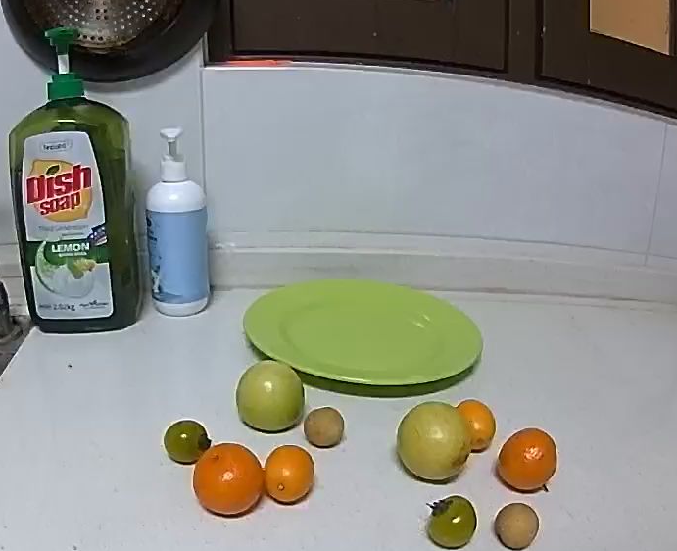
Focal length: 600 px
Query: If I drew a straight line from the spot at (x=613, y=297) to the smaller orange seen at (x=289, y=474), how long would it be?
Result: That's roughly 59.4 cm.
Query: From the camera's point of view, is the large orange seen at (x=227, y=478) or the small orange seen at (x=477, y=423) farther away?
Result: The small orange is further.
Query: In this picture, how far from the camera is the white pump bottle seen at (x=178, y=246)?
Result: Depth: 56.8 cm.
Query: what depth is the round green apple-like fruit seen at (x=269, y=395) at
Result: 40.3 cm from the camera.
Query: Say the depth of the green dish-soap bottle seen at (x=73, y=222).
Result: Depth: 50.7 cm.
Query: Is the pale yellow-green round fruit seen at (x=433, y=442) more than 80 cm from where the picture was taken? Yes or no?
Result: no
